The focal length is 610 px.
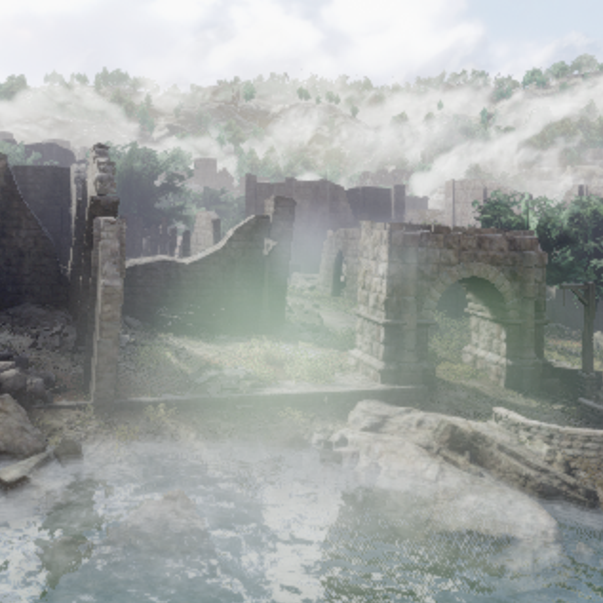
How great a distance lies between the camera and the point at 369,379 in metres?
24.3

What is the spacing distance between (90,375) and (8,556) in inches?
259

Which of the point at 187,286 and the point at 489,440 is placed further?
the point at 187,286

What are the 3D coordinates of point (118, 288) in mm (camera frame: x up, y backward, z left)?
(560, -18936, 5517)

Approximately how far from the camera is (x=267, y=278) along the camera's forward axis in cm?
3111

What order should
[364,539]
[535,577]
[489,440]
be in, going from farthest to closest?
1. [489,440]
2. [364,539]
3. [535,577]

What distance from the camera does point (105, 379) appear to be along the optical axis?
19.2 meters

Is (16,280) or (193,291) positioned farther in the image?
(193,291)

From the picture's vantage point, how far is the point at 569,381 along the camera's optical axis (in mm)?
27151

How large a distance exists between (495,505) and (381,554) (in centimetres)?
329

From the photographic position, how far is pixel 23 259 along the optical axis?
1105 inches

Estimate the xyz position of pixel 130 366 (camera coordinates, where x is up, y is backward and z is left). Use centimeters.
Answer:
(-205, -2242, 597)

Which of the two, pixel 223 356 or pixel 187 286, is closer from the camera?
pixel 223 356

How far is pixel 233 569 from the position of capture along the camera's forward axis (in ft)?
48.7

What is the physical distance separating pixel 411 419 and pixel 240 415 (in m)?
5.64

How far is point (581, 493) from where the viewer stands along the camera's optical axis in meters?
17.2

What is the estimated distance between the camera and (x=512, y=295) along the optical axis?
25.2m

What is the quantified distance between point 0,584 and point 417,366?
14.9 metres

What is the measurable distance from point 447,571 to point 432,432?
4792 millimetres

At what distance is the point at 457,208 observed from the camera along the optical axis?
6722 cm

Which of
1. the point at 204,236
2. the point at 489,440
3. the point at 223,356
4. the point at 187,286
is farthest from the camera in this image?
the point at 204,236

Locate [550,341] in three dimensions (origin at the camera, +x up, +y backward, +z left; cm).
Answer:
(-214, -3770, -1524)

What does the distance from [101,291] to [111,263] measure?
1.25m
